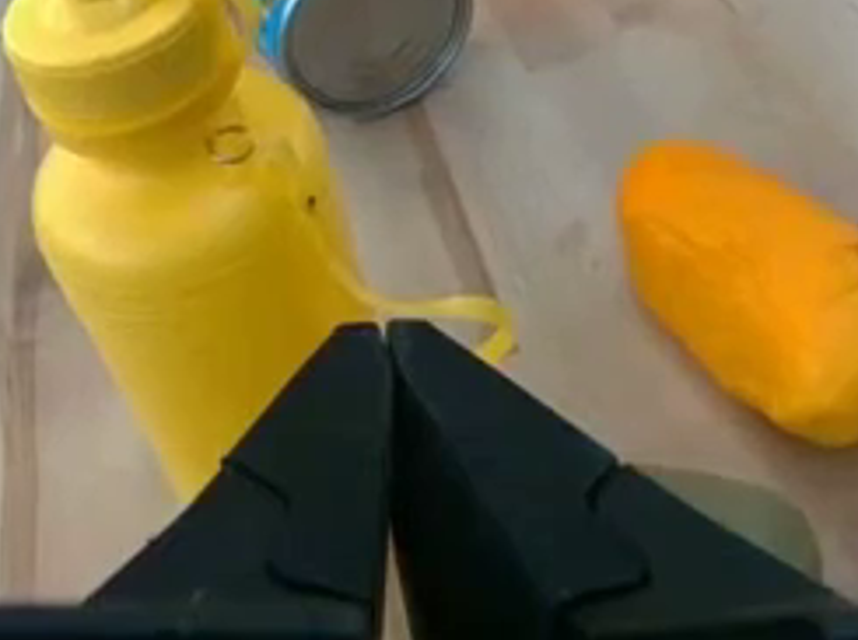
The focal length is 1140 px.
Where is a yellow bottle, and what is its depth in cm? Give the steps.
Position in the image: (169, 190)
Opposite edges: (46, 260), (312, 112)
Size in the image = √((312 − 46)² + (260 − 112)²) = 304 px
Actual size ≈ 6.9 cm
Depth = focal length × actual size ÷ size in the image = 1140 × 6.9 ÷ 304 = 25.9 cm
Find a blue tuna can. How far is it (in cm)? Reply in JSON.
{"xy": [358, 12], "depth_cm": 43.6}
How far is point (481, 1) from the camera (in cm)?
51.1
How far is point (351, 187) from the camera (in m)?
0.44
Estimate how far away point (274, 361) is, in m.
0.27
